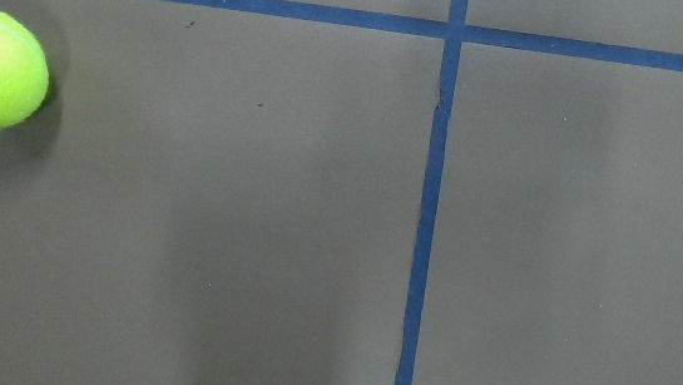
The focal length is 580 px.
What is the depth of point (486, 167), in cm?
34.5
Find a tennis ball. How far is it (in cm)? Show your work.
Pixel: (23, 65)
Endpoints: (24, 26), (24, 119)
Apparent size = 119 − 26 = 93 px
Actual size ≈ 5.1 cm
Distance = focal length × actual size ÷ apparent size = 580 × 5.1 ÷ 93 = 31.8 cm
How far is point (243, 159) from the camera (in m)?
0.35
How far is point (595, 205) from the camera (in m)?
0.34
